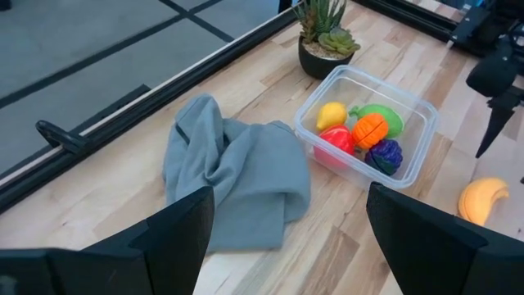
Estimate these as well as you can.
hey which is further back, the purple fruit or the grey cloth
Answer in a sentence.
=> Measured from the camera, the farther of the purple fruit and the grey cloth is the purple fruit.
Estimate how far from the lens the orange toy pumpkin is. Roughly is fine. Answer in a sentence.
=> The photo places the orange toy pumpkin at a depth of 37 cm.
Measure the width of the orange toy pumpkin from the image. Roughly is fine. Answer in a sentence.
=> The span of the orange toy pumpkin from edge to edge is 5 cm.
